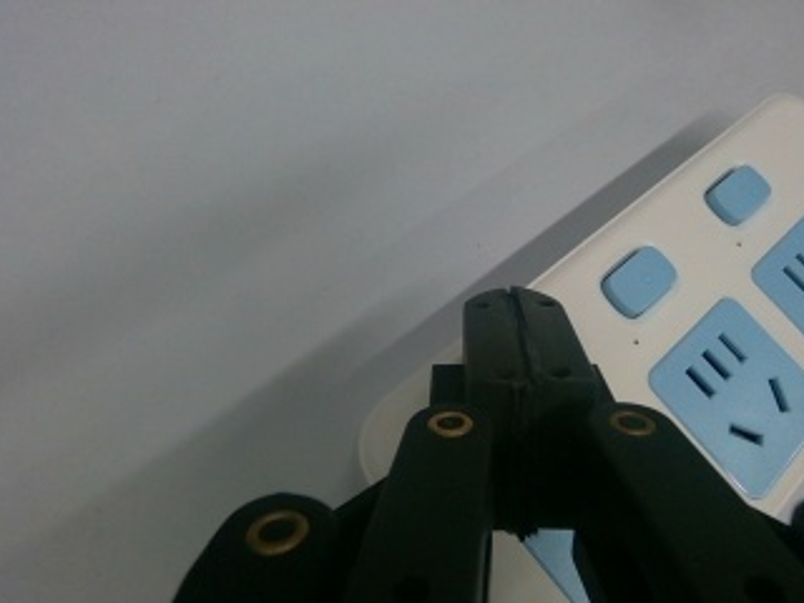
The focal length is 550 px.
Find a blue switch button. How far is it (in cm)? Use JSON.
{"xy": [636, 282], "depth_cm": 12.6}
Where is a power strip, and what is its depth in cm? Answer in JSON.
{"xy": [747, 295], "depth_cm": 13.1}
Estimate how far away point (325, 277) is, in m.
0.142
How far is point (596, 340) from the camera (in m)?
0.120
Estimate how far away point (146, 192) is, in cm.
14.2
